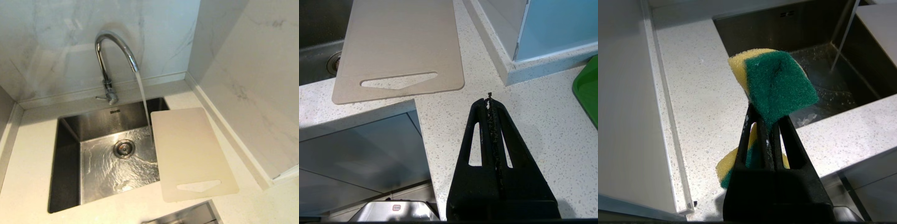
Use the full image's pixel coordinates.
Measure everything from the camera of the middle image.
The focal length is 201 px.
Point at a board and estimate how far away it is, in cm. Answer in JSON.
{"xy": [399, 46], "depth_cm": 40.4}
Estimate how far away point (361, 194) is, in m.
0.78
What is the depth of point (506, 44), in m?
0.34
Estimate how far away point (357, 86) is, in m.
0.37
